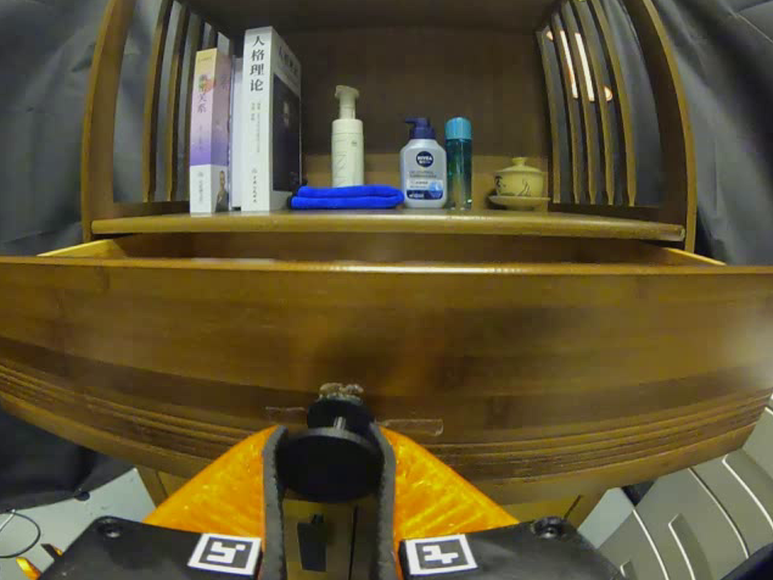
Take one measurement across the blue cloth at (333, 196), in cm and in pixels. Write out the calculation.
Actual size ≈ 14.7 cm
Edge pixels: (293, 196), (402, 196)
Apparent size = 402 - 293 = 109 px
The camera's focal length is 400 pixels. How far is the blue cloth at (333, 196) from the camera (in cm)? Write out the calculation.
Depth = focal length * actual size / apparent size = 400 * 14.7 / 109 = 53.9 cm
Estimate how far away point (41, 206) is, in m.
0.76
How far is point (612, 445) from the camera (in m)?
0.15
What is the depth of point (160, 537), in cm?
6.2
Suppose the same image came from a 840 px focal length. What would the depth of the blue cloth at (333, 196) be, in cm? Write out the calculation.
Depth = focal length * actual size / apparent size = 840 * 14.7 / 109 = 113.3 cm
